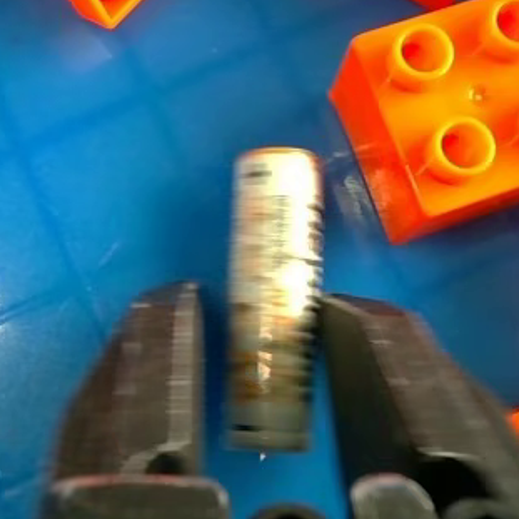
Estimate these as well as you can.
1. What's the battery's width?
14 millimeters
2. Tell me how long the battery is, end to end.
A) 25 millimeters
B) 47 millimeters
B)
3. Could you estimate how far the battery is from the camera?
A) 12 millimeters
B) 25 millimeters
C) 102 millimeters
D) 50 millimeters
C)
